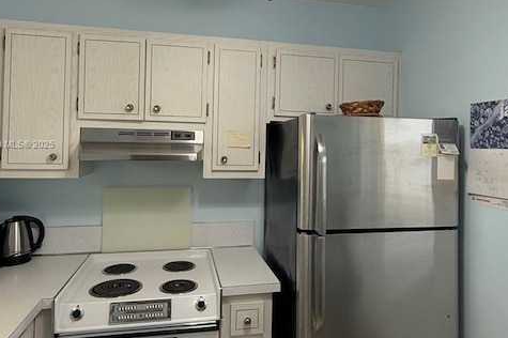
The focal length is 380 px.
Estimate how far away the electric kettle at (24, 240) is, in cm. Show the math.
Edge pixels: (21, 215), (21, 264)
Actual span: about 26.2 cm
Span in pixels = 264 - 215 = 49 px
Depth = focal length * actual span / span in pixels = 380 * 26.2 / 49 = 203.2 cm
